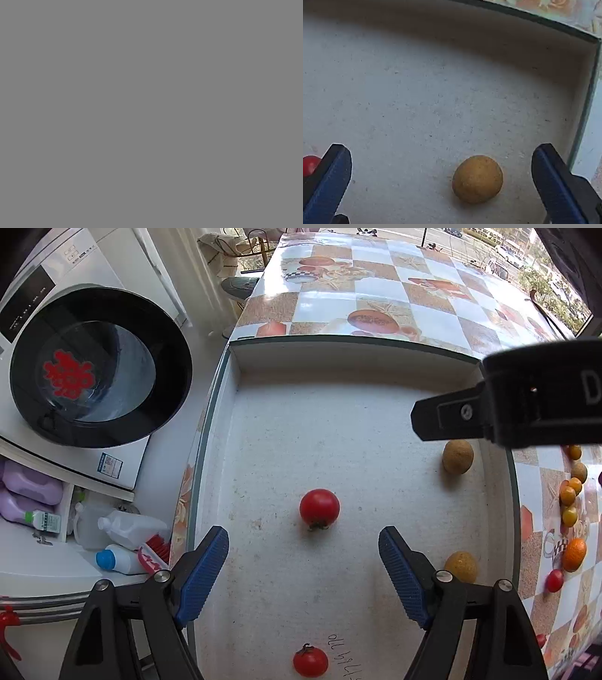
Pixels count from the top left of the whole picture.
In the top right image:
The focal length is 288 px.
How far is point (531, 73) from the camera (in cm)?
14.9
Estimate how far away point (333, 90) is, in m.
0.18
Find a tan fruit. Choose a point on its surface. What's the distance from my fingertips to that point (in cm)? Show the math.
Where the fingertips would meet: pixel (443, 153), depth ≈ 12.9 cm
Tan fruit: pixel (476, 179), depth ≈ 12.8 cm
Ahead = object depth - fingertip depth = 12.8 - 12.9 = -0.1 cm
Right of the fingertips ≈ 1.6 cm
Down from the fingertips ≈ 1.3 cm
Distance = sqrt(ahead^2 + right^2 + down^2) = sqrt((-0.1)^2 + 1.6^2 + 1.3^2) = 2.1 cm
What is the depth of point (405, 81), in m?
0.17
